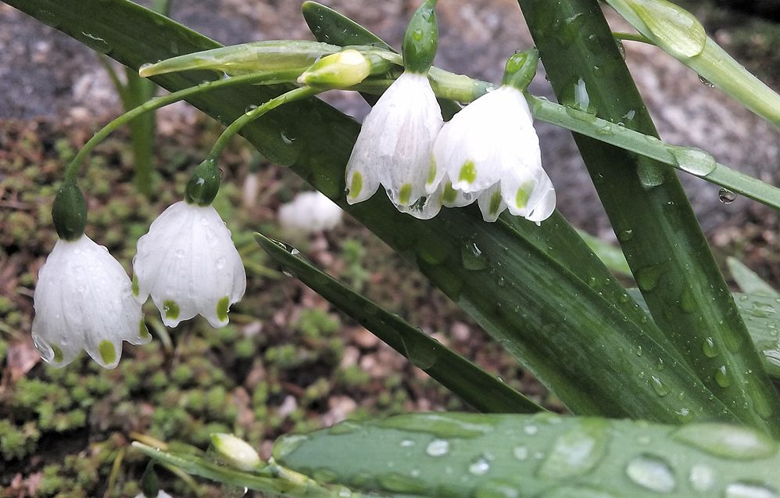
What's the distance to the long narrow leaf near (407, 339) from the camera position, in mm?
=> Approx. 162 millimeters
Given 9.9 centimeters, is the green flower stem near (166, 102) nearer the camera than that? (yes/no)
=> No
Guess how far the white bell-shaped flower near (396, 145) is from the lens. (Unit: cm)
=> Approx. 14.0 centimeters
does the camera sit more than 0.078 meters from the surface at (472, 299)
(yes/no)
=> Yes
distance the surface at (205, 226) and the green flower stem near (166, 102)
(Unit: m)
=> Approx. 0.020 meters
